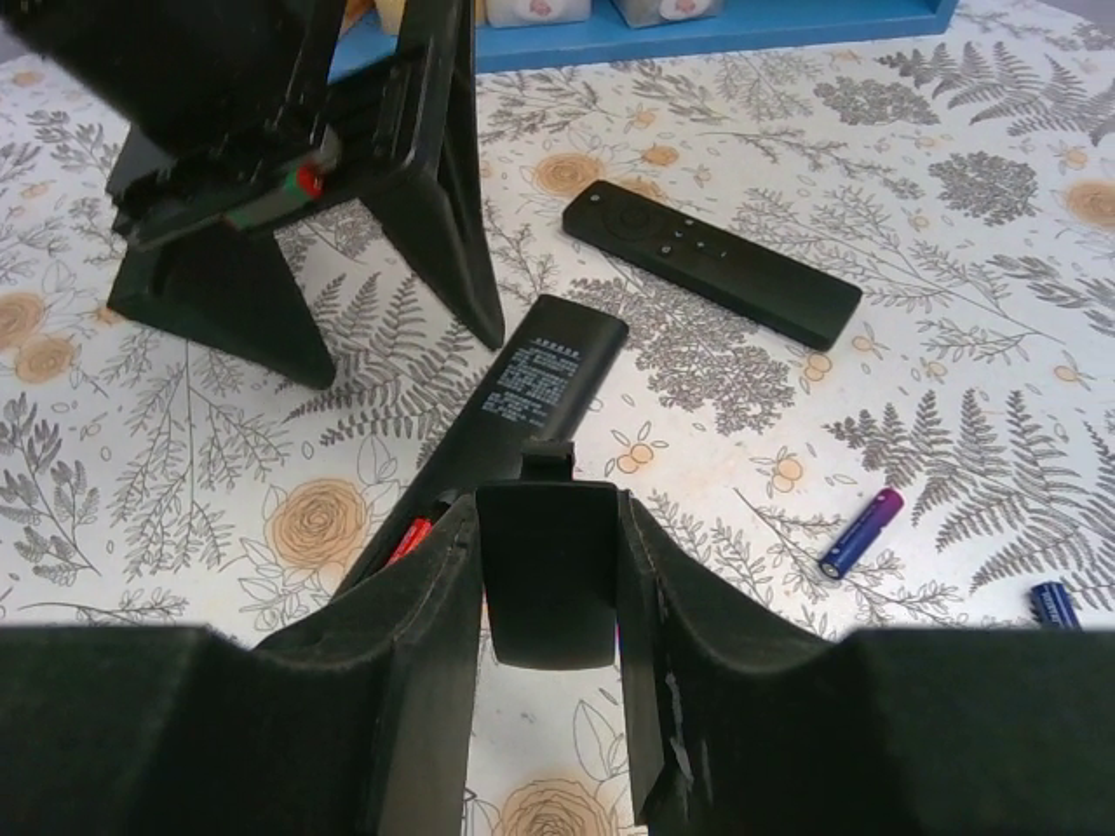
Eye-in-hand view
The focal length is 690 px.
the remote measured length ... 14.7 cm
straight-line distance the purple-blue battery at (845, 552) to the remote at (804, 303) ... 12.0 cm
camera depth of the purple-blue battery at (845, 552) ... 25.1 cm
